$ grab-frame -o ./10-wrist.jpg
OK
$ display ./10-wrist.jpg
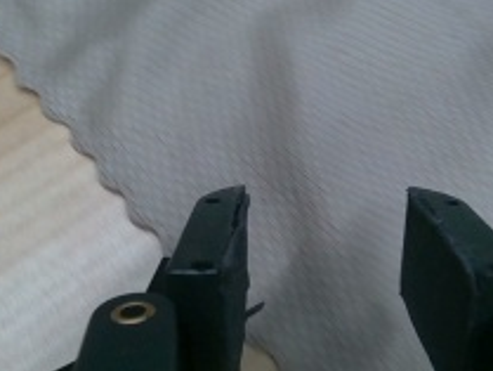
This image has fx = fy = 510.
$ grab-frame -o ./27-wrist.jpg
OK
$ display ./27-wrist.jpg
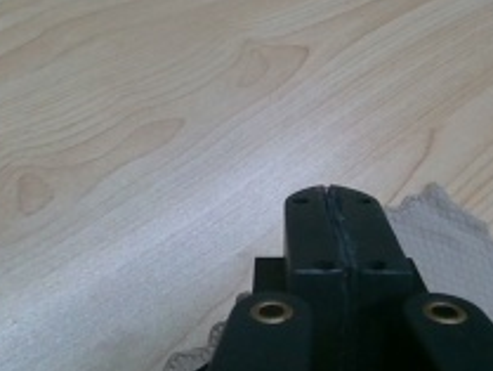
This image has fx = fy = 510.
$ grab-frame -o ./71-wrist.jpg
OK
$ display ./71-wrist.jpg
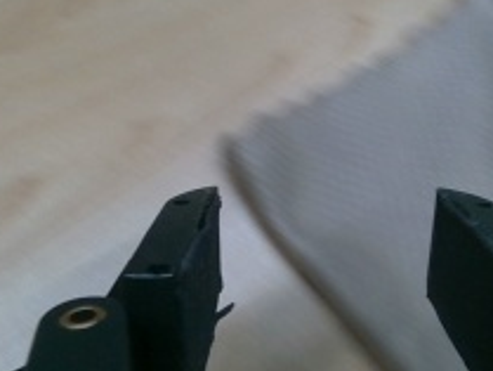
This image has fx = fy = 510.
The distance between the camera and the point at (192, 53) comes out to 169 mm.
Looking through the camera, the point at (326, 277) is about 131 mm away.
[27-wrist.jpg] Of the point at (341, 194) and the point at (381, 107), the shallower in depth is the point at (341, 194).
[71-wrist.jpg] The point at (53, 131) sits 154 mm from the camera.
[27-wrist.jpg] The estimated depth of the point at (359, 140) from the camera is 203 mm.
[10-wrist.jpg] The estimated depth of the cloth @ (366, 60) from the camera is 154 mm.
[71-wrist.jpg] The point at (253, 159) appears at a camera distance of 149 mm.
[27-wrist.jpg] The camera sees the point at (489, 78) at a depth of 232 mm.
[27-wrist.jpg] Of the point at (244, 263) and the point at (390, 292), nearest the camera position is the point at (390, 292).
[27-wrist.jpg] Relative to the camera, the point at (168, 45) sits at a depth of 213 mm.
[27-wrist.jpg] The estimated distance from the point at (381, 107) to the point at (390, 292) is 145 mm.
